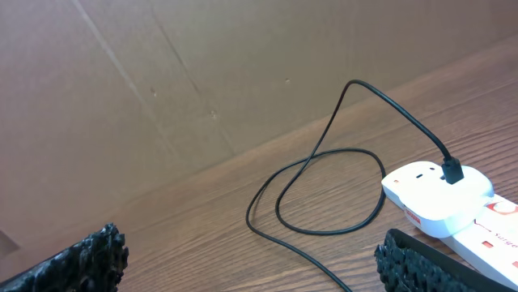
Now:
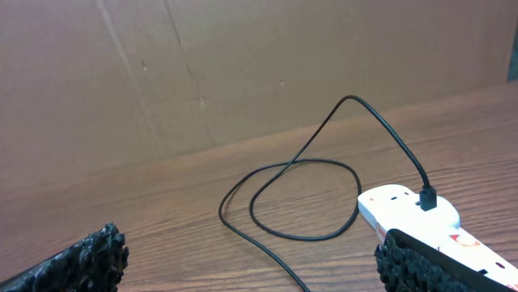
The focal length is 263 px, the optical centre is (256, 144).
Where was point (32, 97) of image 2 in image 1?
[62, 142]
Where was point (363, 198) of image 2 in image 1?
[386, 181]
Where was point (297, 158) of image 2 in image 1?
[315, 152]
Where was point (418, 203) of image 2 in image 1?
[442, 177]
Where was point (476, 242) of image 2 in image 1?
[516, 208]
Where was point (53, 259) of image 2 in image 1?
on the gripper
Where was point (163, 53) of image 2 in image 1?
[169, 77]
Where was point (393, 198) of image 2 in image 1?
[419, 176]
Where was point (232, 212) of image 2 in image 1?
[260, 218]
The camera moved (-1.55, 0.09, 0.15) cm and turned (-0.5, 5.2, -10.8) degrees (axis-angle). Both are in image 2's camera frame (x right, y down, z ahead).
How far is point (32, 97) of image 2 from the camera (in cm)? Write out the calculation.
Match in image 1: (62, 142)
Lens distortion: small
Without the rotation = (62, 142) rotated by (0.5, -5.2, 10.8) degrees = (27, 98)
Shift in x = 27 - 32 = -5 px, too small to triangulate
Depth ≈ 63.2 cm
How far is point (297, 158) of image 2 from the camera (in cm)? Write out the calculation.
Match in image 1: (315, 152)
Lens distortion: small
Without the rotation = (315, 152) rotated by (0.5, -5.2, 10.8) degrees = (288, 158)
Shift in x = 288 - 297 = -9 px, too small to triangulate
Depth ≈ 50.4 cm
